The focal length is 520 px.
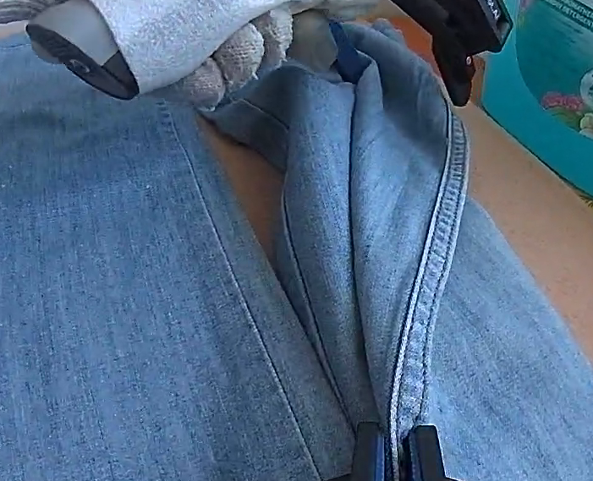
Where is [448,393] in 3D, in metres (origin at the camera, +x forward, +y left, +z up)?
(0.147, -0.045, -0.046)

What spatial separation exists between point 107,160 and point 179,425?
0.127 m

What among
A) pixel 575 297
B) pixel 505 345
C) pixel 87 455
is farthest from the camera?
pixel 575 297

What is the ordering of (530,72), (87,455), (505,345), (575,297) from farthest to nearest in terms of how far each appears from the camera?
(530,72) > (575,297) > (505,345) > (87,455)

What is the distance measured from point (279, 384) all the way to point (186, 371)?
2.9 centimetres

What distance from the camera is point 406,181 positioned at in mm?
188

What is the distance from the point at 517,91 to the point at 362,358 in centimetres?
23.9

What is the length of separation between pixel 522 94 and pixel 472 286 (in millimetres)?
182

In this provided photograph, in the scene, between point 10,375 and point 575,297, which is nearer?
point 10,375

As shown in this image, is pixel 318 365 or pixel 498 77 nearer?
pixel 318 365

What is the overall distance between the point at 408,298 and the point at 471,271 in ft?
0.161

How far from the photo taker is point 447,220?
0.570 ft

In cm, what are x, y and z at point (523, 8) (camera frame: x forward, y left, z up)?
(28.4, -13.4, 15.2)

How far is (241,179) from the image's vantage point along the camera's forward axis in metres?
0.223

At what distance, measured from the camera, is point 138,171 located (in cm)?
21.6

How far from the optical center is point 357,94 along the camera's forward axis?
22.4cm

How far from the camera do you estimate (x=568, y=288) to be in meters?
0.229

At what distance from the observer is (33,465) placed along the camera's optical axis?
12.8 centimetres

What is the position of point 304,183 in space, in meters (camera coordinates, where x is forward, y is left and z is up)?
(0.184, -0.002, 0.020)

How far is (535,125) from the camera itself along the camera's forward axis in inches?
11.86

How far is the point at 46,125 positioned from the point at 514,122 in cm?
27.5

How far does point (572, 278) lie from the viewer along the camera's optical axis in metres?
0.235

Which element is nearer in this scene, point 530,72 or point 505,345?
point 505,345
